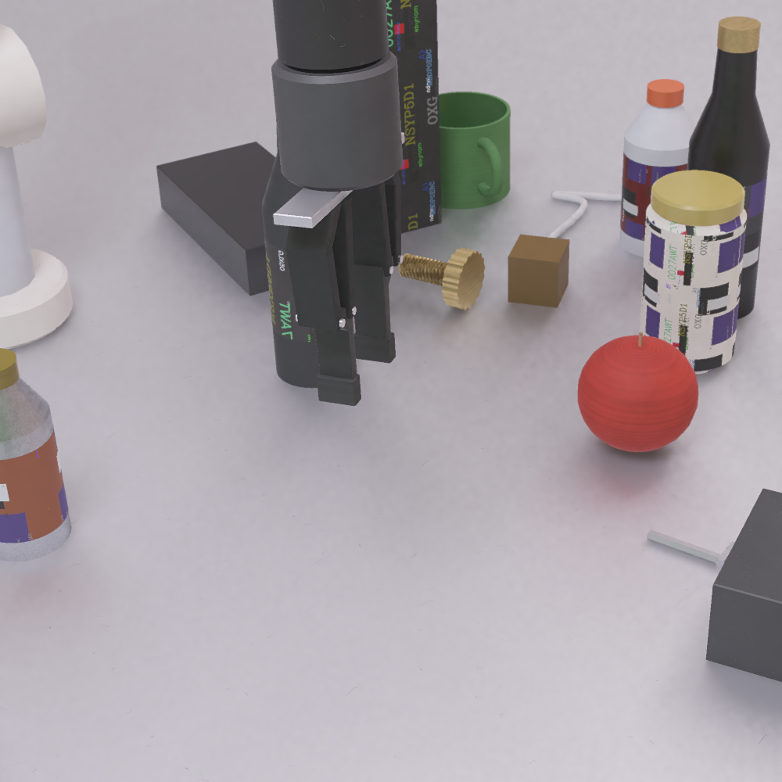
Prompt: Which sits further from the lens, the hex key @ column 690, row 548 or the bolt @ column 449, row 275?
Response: The bolt

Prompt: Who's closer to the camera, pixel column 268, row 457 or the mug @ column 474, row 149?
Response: Pixel column 268, row 457

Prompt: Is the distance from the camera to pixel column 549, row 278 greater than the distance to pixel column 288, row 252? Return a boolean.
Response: True

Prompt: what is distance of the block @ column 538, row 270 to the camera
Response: 1.25 metres

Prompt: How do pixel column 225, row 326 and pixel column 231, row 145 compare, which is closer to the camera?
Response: Pixel column 225, row 326

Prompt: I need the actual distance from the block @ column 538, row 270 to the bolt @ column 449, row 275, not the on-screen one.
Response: 0.07 metres

